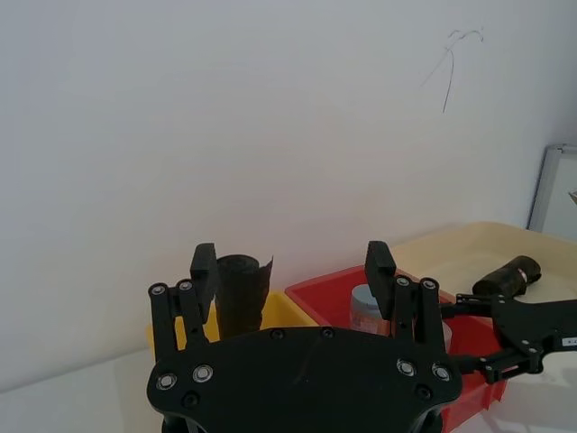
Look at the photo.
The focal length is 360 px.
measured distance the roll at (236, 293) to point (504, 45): 78.1 cm
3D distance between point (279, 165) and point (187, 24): 21.0 cm
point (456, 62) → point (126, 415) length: 77.6 cm
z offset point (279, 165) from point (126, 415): 12.6 cm
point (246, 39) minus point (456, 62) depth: -22.4 cm
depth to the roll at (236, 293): 35.3 cm
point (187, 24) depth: 41.4 cm
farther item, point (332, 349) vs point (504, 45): Point (504, 45)
